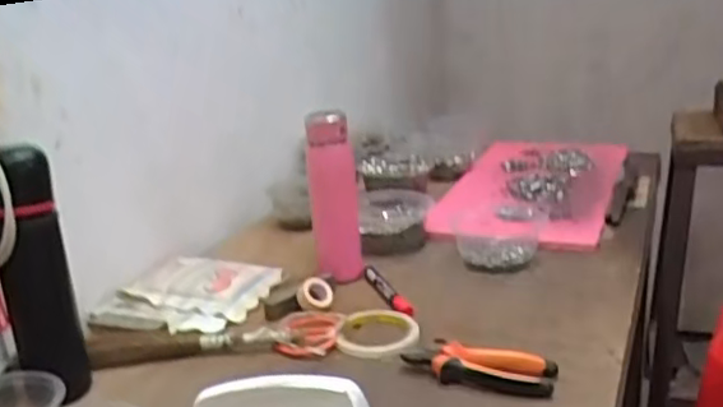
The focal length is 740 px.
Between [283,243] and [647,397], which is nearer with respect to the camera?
[283,243]

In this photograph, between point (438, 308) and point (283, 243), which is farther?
point (283, 243)

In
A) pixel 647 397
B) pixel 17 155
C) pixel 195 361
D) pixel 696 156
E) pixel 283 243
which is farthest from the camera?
pixel 647 397

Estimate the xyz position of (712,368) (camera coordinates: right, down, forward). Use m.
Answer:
(0.587, 0.275, 1.251)

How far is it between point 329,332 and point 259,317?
12.5 centimetres

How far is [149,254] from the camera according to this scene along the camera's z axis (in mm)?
1250

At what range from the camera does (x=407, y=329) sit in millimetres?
842

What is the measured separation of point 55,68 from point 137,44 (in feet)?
0.516

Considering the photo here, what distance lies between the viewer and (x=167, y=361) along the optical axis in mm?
798

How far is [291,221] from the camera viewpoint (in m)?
1.215

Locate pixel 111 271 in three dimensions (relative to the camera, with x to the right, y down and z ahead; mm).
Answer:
(-426, 115, 1253)

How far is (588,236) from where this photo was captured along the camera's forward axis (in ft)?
3.680

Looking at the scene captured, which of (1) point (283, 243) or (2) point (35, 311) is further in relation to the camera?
(1) point (283, 243)

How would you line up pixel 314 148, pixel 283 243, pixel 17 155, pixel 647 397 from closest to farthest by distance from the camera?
pixel 17 155
pixel 314 148
pixel 283 243
pixel 647 397

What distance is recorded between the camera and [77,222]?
121.9 cm

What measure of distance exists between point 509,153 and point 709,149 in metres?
0.411

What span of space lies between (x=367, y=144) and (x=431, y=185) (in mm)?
161

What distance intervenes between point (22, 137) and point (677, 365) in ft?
5.608

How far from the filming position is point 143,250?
1.245 m

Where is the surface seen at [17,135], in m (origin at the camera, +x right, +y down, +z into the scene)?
(-0.408, -0.080, 0.871)

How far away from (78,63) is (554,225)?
2.502 ft

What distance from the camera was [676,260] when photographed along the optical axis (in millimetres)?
1753

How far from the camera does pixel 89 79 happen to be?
45.38 inches
